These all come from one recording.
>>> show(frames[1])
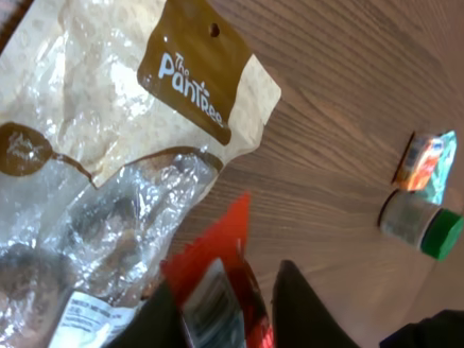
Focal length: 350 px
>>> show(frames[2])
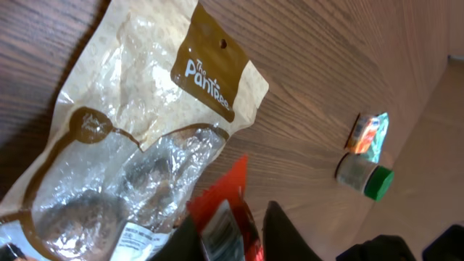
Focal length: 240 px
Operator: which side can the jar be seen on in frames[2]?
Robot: right
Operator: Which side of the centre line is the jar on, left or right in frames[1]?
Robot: right
